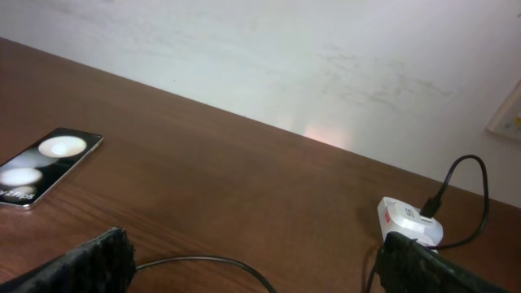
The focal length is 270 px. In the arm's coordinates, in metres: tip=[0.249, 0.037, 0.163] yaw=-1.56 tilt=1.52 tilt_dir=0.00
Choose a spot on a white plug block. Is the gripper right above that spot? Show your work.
White plug block: pixel (402, 220)
Spot straight below the gripper: below the image
Offset right in the image ≈ 0.215 m
Offset up in the image ≈ 0.186 m
Image right, in the arm's axes = (cos(yaw), sin(yaw)) = (cos(-1.56), sin(-1.56)) = (0.011, -1.000)
Image up, in the arm's axes = (-sin(yaw), cos(yaw)) = (1.000, 0.011)
Move = offset right * image right + offset up * image up = 0.215 * (0.011, -1.000) + 0.186 * (1.000, 0.011) = (0.188, -0.213) m
New position = tip + move = (0.249, 0.037) + (0.188, -0.213) = (0.437, -0.176) m
Distance to move = sqrt(0.188^2 + (-0.213)^2) = 0.284 m
Lined up (within 0.02 m)? 0.284 >= 0.02, so no
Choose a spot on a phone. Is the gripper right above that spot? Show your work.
Phone: pixel (35, 170)
Spot straight below the gripper: below the image
Offset right in the image ≈ -0.249 m
Offset up in the image ≈ 0.205 m
Image right, in the arm's axes = (cos(yaw), sin(yaw)) = (cos(-1.56), sin(-1.56)) = (0.011, -1.000)
Image up, in the arm's axes = (-sin(yaw), cos(yaw)) = (1.000, 0.011)
Move = offset right * image right + offset up * image up = -0.249 * (0.011, -1.000) + 0.205 * (1.000, 0.011) = (0.202, 0.251) m
New position = tip + move = (0.249, 0.037) + (0.202, 0.251) = (0.451, 0.288) m
Distance to move = sqrt(0.202^2 + 0.251^2) = 0.322 m
Lined up (within 0.02 m)? 0.322 >= 0.02, so no
